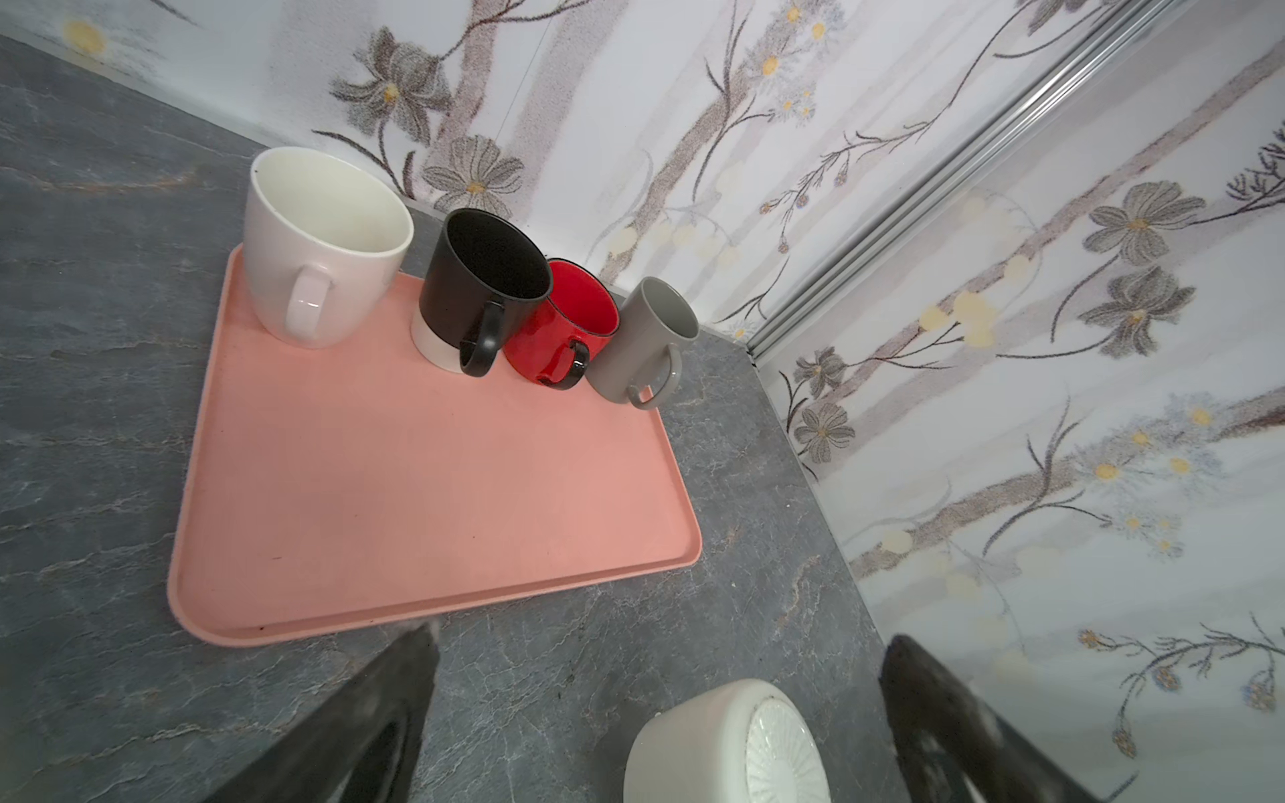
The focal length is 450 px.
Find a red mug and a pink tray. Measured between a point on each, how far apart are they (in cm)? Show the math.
Red mug: at (555, 366), depth ≈ 41.5 cm
Pink tray: at (395, 489), depth ≈ 30.1 cm
Gap in the image plane ≈ 11.8 cm
Depth gap = 41.5 - 30.1 = 11.4 cm
Distance = √(gap in the image plane² + depth gap²) = √(11.8² + 11.4²) = 16.4 cm
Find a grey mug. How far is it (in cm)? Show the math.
Position in the image: (640, 349)
Edge pixels: (617, 403), (679, 294)
Size in pixels = √((679 - 617)² + (403 - 294)²) = 125 px
Actual size ≈ 13.1 cm
Depth = focal length · actual size / size in pixels = 450 · 13.1 / 125 = 47.2 cm
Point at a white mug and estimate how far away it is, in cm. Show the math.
Position in the image: (327, 224)
Edge pixels: (272, 333), (348, 164)
Size in pixels = √((348 - 272)² + (333 - 164)²) = 185 px
Actual size ≈ 11.4 cm
Depth = focal length · actual size / size in pixels = 450 · 11.4 / 185 = 27.7 cm
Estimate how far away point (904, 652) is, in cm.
8.6
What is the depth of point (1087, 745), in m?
0.529
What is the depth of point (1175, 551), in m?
0.503
